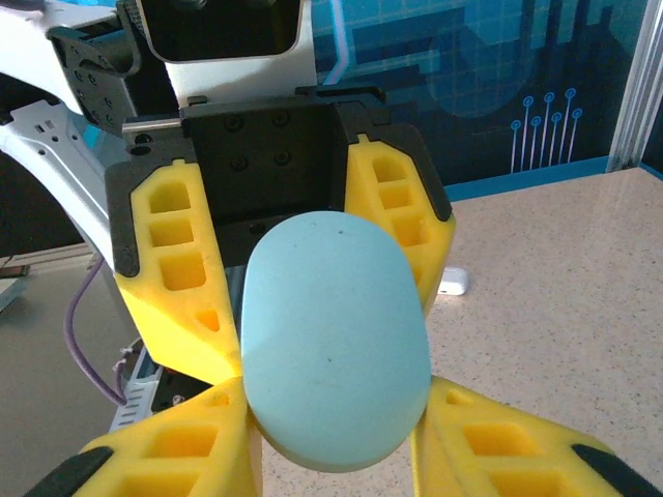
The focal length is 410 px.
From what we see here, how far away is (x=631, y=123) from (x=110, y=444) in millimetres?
912

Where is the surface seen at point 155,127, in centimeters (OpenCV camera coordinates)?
(-5.8, -4.1, 13.3)

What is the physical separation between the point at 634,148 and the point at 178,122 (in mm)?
874

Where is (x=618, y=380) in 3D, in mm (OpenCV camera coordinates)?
(294, 131, 412)

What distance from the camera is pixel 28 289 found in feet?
2.43

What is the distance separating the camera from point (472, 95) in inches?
27.37

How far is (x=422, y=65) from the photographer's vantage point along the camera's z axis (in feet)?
2.17

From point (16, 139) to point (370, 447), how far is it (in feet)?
1.41

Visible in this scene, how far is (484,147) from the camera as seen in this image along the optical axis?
2.473ft

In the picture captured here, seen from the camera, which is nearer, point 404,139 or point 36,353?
point 404,139

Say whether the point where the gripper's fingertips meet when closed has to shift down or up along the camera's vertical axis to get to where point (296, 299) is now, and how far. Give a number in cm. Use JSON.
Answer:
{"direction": "up", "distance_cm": 2.4}

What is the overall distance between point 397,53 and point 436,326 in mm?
436

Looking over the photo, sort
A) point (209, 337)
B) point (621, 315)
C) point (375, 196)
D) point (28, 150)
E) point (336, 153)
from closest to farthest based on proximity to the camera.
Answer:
point (209, 337)
point (375, 196)
point (336, 153)
point (28, 150)
point (621, 315)

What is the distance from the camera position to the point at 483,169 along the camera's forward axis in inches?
30.69

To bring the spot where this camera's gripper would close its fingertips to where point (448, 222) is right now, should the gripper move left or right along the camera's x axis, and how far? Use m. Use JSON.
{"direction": "right", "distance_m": 0.033}

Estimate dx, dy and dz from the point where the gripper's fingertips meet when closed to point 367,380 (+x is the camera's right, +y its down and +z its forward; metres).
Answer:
(0.005, -0.009, -0.012)

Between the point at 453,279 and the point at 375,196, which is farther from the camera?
the point at 453,279

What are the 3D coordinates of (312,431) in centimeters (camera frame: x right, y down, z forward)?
(-0.4, 3.4, 7.7)

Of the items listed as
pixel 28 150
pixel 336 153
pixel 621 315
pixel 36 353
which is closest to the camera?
pixel 336 153

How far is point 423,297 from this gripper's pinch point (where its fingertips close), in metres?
0.04

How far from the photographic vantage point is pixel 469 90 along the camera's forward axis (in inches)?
27.16

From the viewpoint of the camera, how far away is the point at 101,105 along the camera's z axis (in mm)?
232

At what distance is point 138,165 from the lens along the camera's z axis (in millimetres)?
115

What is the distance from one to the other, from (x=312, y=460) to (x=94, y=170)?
425 mm

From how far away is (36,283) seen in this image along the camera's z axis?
2.469ft

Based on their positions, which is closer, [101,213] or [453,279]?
[101,213]
